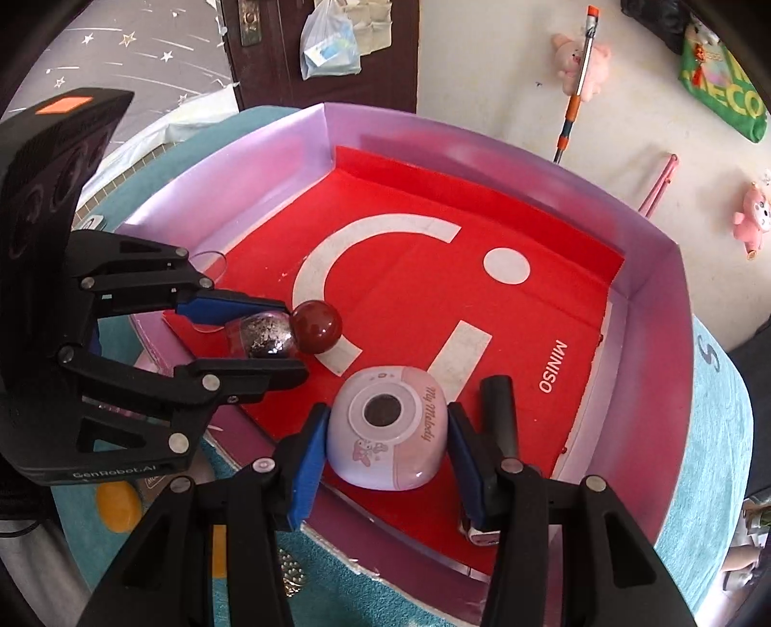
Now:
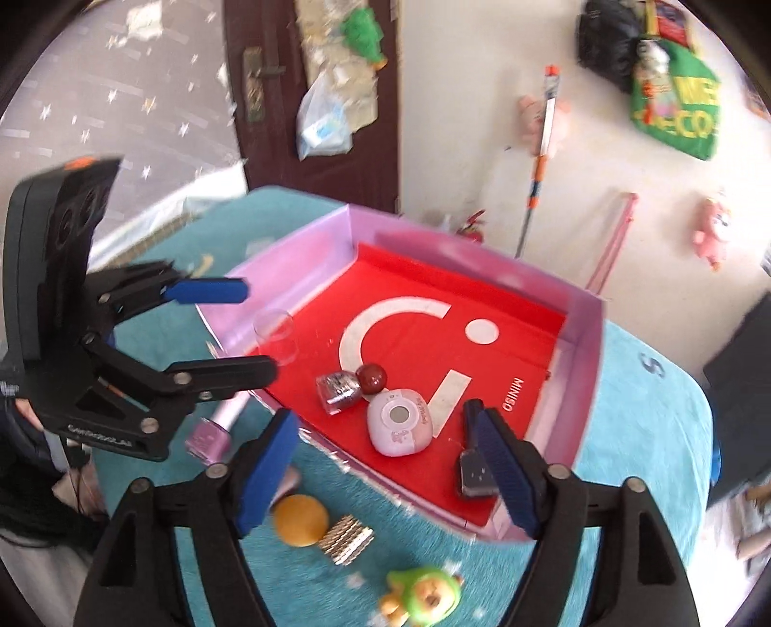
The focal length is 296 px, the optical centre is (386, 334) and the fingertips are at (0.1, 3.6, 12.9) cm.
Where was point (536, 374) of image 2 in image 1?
[584, 336]
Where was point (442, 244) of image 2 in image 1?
[451, 148]
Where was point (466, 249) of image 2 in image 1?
[484, 152]
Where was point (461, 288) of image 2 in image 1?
[477, 204]
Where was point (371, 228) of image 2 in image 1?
[355, 129]
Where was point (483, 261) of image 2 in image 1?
[508, 170]
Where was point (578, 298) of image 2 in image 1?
[641, 233]
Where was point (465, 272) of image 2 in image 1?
[483, 182]
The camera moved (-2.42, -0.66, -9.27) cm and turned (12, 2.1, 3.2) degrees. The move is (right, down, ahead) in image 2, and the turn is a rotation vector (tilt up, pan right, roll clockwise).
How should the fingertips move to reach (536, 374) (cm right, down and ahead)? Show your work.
Match in image 1: (584, 336)
Lens distortion: too large to triangulate
Depth ≈ 24.2 cm
Right of the camera ≈ 13.5 cm
Down from the camera ≈ 3.6 cm
Offset = (right, down, depth) − fingertips = (13.5, 3.6, 24.2) − (0.1, 3.6, 12.9) = (13.4, 0.0, 11.3) cm
Would closing now pinch that exact spot? no
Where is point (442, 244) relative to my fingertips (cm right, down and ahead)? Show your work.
Match in image 1: (451, 148)
Lens distortion: too large to triangulate
Depth ≈ 29.4 cm
Right of the camera ≈ 5.8 cm
Down from the camera ≈ -9.4 cm
Offset = (right, down, depth) − fingertips = (5.8, -9.4, 29.4) − (0.1, 3.6, 12.9) = (5.7, -13.0, 16.5) cm
Would closing now pinch that exact spot? no
